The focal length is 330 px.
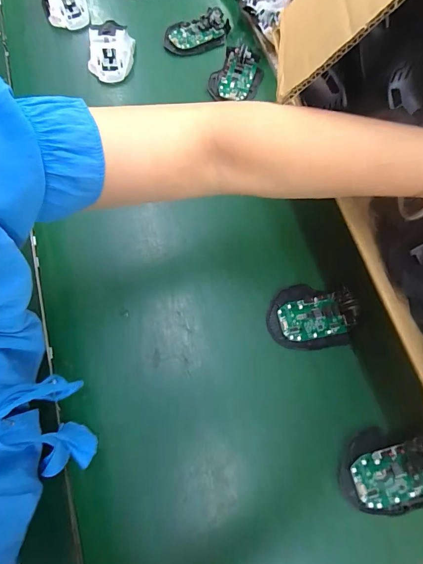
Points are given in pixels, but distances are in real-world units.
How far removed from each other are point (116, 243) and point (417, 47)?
367mm

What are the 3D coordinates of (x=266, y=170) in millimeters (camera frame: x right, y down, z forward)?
(41, -86, 245)

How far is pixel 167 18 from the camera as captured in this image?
0.513 m

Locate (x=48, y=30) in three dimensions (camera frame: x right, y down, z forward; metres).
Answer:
(-0.280, -0.429, 0.508)

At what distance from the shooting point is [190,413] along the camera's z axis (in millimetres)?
381

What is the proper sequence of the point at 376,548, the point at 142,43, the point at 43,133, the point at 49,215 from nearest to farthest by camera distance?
the point at 43,133, the point at 49,215, the point at 376,548, the point at 142,43

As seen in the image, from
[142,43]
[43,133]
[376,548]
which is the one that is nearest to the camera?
[43,133]

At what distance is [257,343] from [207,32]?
49.9cm

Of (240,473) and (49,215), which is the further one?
(240,473)

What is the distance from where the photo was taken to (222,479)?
1.226ft

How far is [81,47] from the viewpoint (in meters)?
0.508

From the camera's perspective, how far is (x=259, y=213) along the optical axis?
0.425m

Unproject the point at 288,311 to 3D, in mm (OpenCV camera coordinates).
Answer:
(87, 33, 390)

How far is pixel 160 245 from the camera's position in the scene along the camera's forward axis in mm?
411

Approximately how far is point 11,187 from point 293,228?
32.8 centimetres

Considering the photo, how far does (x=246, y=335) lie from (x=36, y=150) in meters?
0.291

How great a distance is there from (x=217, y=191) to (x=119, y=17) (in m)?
0.459

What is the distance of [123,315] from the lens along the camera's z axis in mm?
381

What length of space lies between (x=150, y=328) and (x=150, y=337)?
1.1 cm

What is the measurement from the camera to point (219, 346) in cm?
38.5

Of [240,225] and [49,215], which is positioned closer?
[49,215]

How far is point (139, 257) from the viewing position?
15.88 inches

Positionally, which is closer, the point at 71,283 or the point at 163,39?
the point at 71,283
